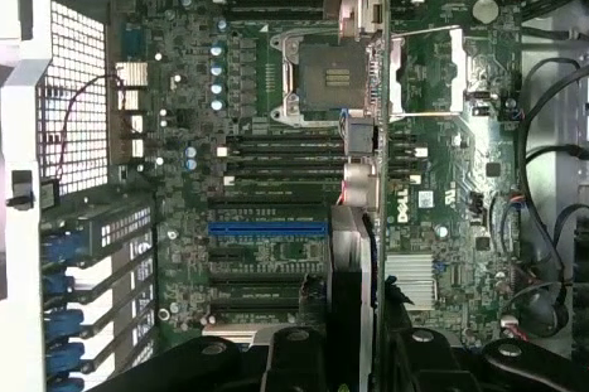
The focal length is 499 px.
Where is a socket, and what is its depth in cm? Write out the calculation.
Location: (323, 72)
Opposite edges: (333, 43), (333, 109)
Apparent size = 109 − 43 = 66 px
True size ≈ 5.0 cm
Depth = focal length × true size ÷ apparent size = 499 × 5.0 ÷ 66 = 37.8 cm
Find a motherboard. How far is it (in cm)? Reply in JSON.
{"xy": [178, 91], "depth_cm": 38.3}
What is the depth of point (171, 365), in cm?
9.2
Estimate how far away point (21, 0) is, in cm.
24.7
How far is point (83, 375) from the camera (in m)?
0.28
